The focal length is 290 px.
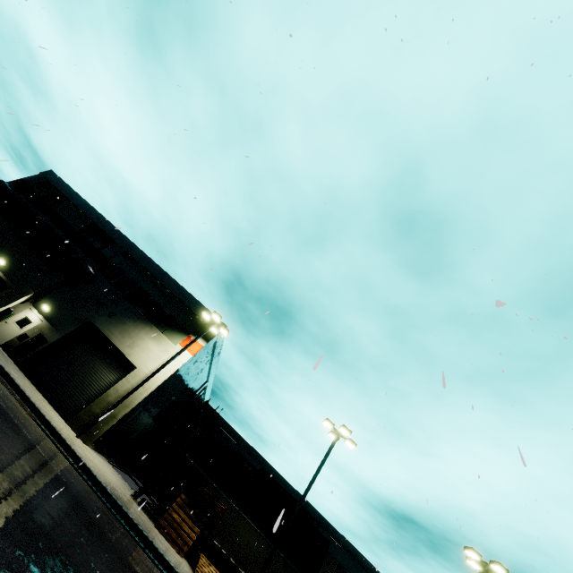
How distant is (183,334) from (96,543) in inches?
624

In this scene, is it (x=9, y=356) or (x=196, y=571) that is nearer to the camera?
(x=196, y=571)

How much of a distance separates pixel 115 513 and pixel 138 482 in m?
25.4

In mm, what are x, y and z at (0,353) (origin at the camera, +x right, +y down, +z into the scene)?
(-14821, 3456, 14844)

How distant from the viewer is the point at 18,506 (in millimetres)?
4660

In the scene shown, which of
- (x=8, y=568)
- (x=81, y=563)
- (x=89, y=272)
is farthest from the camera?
(x=89, y=272)

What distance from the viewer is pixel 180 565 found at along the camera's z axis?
11.6 m

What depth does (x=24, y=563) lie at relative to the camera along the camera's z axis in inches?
143

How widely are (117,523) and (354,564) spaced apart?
122 feet

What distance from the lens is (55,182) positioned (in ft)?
86.5

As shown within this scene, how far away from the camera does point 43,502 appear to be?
18.5ft

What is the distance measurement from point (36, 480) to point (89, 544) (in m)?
1.79

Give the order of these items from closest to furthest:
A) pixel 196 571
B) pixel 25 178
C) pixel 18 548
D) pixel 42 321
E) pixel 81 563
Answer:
pixel 18 548 → pixel 81 563 → pixel 196 571 → pixel 42 321 → pixel 25 178

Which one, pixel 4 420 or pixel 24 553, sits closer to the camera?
pixel 24 553

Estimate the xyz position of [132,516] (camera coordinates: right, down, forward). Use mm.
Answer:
(-5845, 8692, 10844)

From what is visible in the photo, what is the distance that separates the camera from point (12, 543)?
3.75 metres

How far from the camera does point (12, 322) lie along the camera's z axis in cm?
1881

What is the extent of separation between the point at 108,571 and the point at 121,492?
9.23m

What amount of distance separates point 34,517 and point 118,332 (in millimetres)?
17267

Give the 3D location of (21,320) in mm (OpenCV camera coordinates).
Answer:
(-17603, 2293, 19062)

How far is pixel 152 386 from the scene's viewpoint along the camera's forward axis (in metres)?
18.7

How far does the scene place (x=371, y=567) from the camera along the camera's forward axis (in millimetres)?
33938
